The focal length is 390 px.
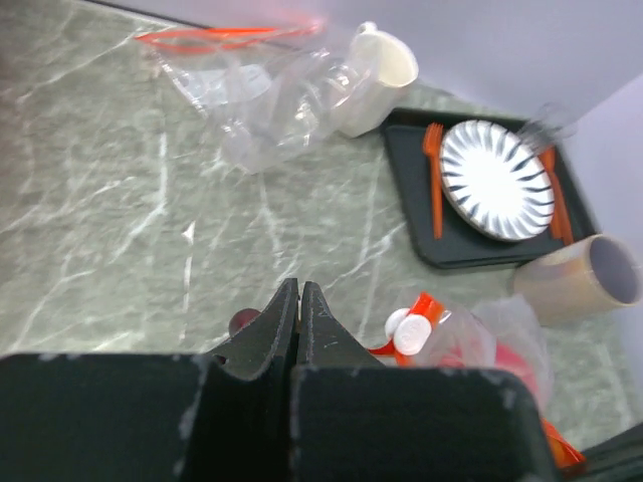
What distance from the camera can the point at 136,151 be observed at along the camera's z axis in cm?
42.4

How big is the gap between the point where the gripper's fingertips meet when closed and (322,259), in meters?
0.301

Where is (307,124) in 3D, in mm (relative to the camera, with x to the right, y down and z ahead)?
(-16, -157, 518)

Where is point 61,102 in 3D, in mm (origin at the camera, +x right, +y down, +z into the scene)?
(-277, -151, 417)

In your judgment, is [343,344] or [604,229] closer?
[343,344]

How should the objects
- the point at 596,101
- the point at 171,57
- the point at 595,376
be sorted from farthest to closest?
the point at 596,101, the point at 595,376, the point at 171,57

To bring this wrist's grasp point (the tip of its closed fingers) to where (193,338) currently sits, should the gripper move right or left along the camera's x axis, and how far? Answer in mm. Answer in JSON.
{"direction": "left", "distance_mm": 114}

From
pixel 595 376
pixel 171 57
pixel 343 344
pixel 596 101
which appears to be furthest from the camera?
pixel 596 101

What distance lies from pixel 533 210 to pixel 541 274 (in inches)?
5.35

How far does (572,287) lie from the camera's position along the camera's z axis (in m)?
0.446

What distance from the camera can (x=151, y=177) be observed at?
1.375 ft

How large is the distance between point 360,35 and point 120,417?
497mm

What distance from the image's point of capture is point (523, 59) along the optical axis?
59.2 centimetres

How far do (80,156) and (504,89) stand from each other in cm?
62.9

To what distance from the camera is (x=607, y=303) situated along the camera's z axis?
425 mm

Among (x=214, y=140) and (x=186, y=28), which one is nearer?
(x=214, y=140)

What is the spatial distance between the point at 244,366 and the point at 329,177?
1.440 ft

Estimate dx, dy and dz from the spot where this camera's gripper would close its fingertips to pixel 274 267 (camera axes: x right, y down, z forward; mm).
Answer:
(-43, 8, 278)

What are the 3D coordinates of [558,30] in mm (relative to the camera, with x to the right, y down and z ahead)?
(334, -299, 545)

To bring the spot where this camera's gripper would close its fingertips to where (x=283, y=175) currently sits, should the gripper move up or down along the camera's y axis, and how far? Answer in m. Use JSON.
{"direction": "up", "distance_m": 0.100}

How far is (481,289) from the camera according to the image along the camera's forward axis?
1.678 feet

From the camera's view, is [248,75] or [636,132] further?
[636,132]

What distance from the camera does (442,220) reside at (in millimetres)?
531

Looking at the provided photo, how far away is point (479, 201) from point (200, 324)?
41.1 cm

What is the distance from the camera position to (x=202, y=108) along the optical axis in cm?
47.2

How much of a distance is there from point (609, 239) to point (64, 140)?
613 mm

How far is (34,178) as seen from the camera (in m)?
0.379
